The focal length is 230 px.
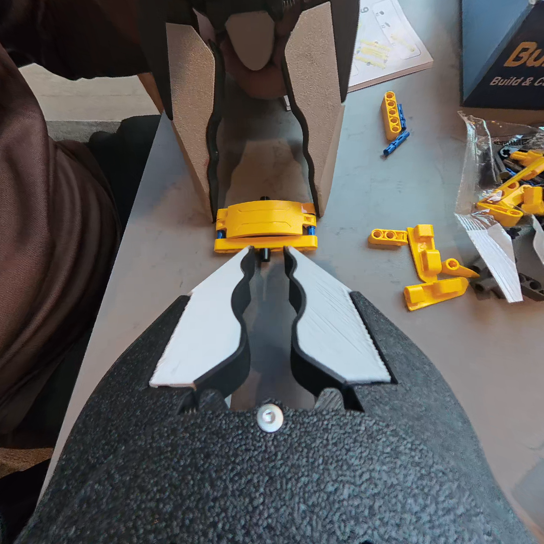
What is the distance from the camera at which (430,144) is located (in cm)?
17.1

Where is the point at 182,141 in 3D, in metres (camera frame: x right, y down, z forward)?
(-0.053, -0.078, 0.136)

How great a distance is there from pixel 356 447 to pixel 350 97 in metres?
0.237

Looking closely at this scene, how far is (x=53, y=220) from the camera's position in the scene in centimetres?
22.2

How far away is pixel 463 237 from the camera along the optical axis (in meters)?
0.150

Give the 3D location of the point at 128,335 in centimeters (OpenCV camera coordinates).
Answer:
(-9.8, 4.3, 15.5)

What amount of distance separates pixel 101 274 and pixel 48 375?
0.381ft

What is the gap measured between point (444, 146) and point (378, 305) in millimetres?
132

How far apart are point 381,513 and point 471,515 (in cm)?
1.5

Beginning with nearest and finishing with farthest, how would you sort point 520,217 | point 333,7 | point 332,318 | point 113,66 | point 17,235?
point 332,318
point 333,7
point 520,217
point 17,235
point 113,66

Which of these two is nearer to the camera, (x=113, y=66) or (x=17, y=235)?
(x=17, y=235)

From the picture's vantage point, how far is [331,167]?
0.143 metres

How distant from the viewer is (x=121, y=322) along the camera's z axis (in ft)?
0.518

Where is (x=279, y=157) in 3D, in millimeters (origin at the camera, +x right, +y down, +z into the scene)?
(6, -91, 182)

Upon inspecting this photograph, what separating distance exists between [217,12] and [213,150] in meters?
0.060

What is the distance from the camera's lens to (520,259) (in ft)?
0.458

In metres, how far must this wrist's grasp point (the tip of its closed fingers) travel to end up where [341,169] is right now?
0.086

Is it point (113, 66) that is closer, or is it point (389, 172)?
point (389, 172)

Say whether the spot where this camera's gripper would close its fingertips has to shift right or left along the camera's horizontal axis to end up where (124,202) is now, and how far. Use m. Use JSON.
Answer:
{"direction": "left", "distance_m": 0.194}

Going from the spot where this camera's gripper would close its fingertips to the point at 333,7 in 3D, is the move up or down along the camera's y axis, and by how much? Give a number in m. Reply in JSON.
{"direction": "up", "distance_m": 0.109}

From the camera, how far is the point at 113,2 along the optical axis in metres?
0.193

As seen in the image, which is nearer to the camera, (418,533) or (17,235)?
(418,533)

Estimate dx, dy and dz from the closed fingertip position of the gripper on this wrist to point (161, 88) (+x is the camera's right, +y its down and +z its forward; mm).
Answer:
(-60, -86, -28)

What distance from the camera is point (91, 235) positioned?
0.844ft

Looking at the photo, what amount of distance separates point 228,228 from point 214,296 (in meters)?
0.073

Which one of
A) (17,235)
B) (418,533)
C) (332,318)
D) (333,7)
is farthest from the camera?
(17,235)

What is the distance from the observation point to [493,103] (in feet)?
0.558
